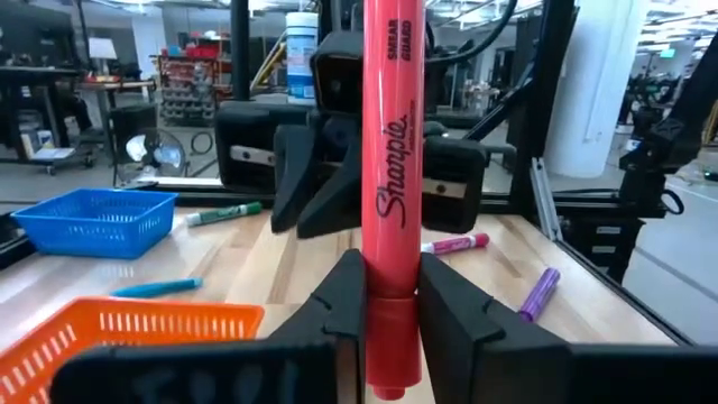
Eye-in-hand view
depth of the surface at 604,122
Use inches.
It's about 141.6 in away.
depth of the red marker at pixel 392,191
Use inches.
It's about 3.7 in away.
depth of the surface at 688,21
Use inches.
It's about 154.0 in away.
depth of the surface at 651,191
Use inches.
It's about 25.7 in away.
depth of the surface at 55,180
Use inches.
It's about 125.6 in away.
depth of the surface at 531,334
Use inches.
It's about 2.4 in away.
